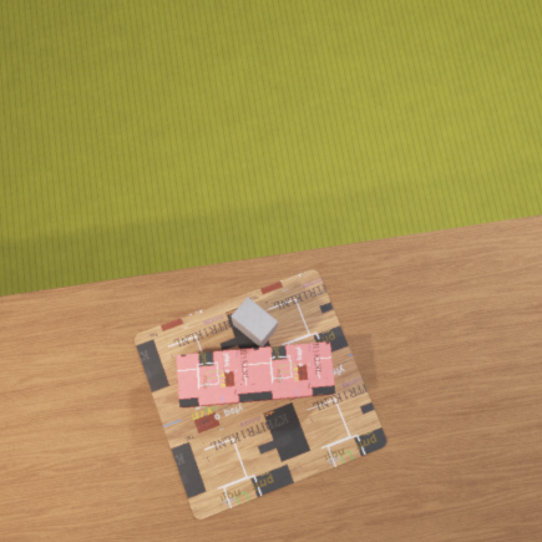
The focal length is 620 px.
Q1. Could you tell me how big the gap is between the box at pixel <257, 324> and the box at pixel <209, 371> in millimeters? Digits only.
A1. 7

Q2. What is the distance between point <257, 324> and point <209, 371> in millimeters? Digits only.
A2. 105

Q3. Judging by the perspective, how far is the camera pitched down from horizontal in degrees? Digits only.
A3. 76

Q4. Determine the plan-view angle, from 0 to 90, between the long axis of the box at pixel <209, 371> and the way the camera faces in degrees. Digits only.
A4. 81

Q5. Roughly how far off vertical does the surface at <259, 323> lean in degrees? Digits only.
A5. 90

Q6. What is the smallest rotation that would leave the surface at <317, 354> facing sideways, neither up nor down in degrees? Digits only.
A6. 90

